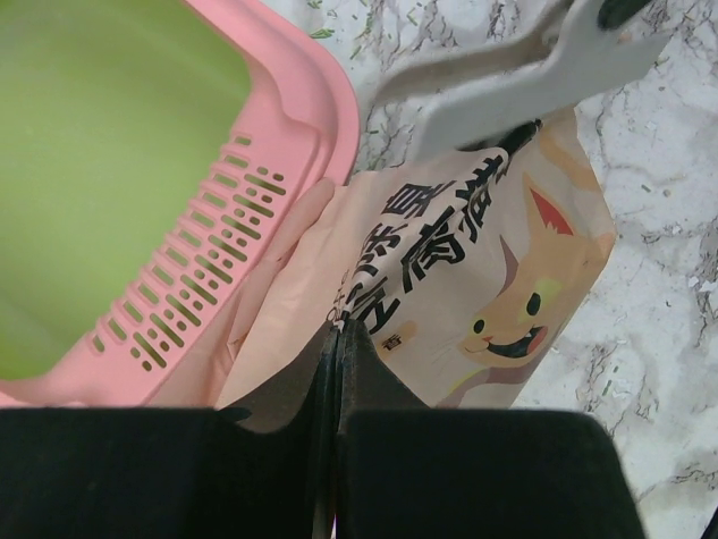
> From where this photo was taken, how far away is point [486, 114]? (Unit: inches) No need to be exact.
5
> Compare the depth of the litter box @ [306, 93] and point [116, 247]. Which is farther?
point [116, 247]
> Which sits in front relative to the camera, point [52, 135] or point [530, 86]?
point [530, 86]
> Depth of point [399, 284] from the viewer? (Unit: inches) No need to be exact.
6
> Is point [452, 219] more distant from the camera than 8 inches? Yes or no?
No.
